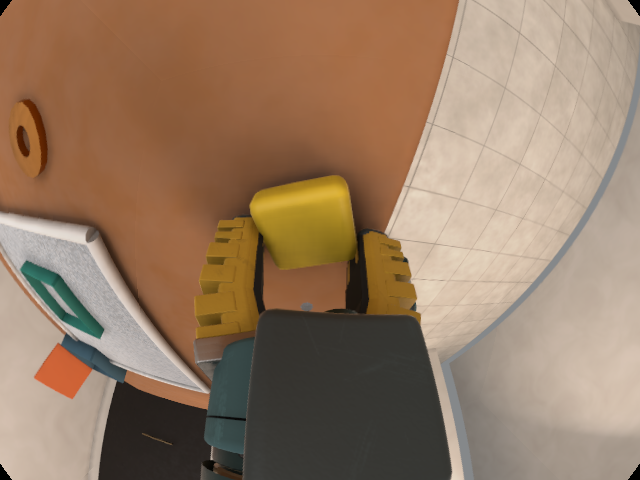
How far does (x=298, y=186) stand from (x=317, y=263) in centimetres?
4.4

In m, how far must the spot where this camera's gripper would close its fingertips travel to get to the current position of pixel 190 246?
0.088

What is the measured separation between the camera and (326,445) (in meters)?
0.023

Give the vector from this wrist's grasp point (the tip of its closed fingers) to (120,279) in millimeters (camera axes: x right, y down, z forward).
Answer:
(-181, 29, 33)

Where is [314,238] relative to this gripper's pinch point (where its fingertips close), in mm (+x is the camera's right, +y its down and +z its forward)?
(4, -9, -15)

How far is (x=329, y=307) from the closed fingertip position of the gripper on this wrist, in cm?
8.9

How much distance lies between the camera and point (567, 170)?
2.768ft

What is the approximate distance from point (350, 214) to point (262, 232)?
44 mm

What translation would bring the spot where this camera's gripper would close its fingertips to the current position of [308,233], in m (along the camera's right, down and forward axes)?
(0.001, -0.012, -0.017)

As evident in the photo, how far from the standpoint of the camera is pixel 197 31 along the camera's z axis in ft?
0.217

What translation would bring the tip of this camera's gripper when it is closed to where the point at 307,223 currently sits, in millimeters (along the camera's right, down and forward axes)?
(0, -16, -21)

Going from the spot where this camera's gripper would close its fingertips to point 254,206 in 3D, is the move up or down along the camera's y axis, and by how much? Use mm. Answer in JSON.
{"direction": "up", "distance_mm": 24}

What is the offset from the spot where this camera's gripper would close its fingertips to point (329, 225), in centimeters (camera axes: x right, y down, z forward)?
(1.1, -1.5, -2.0)

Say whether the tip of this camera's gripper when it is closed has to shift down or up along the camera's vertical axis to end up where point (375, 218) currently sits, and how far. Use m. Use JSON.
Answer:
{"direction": "up", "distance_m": 0.022}

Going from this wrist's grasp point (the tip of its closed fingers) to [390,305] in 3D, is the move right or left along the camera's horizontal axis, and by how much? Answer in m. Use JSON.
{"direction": "right", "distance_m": 0.035}

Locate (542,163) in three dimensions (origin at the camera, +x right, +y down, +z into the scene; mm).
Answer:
(1241, -427, 843)

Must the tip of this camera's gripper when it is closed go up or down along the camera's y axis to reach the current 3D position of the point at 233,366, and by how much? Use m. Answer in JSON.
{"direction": "down", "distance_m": 0.026}

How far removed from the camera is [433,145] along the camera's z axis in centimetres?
84.5

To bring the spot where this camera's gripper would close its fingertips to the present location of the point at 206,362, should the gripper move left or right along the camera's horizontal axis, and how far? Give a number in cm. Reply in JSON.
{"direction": "left", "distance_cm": 2.9}
